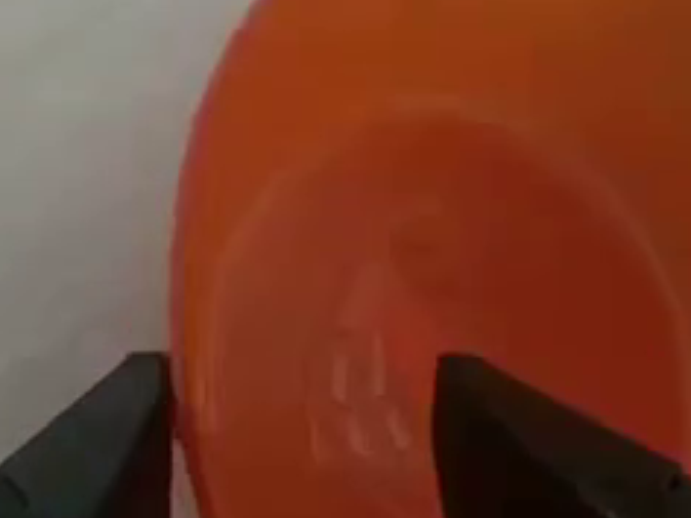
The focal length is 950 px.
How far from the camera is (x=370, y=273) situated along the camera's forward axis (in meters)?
0.16

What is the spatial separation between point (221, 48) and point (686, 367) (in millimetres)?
96

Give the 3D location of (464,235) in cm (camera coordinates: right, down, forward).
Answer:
(1.9, -0.4, 16.4)

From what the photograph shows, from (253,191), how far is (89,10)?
0.04 metres

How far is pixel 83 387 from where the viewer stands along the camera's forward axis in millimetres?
146

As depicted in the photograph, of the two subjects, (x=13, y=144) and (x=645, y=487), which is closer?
(x=645, y=487)

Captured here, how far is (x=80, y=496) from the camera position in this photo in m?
0.07

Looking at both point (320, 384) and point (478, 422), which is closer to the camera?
point (478, 422)

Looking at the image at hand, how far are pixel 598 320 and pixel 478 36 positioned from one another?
52 millimetres

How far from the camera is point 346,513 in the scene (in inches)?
5.85

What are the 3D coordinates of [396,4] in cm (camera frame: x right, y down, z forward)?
(0.8, -4.0, 15.1)

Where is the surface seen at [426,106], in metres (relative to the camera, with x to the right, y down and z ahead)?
(0.013, -0.026, 0.161)

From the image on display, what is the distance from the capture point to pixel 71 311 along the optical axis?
148mm

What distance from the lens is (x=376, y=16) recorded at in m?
0.15

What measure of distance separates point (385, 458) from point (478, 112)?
60 millimetres

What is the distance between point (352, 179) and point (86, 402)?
0.08 m

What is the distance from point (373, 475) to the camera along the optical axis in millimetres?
153

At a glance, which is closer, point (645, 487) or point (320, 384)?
point (645, 487)

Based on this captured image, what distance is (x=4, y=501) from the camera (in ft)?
0.22

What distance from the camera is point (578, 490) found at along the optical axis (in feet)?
0.25

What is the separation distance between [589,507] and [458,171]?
3.81 inches
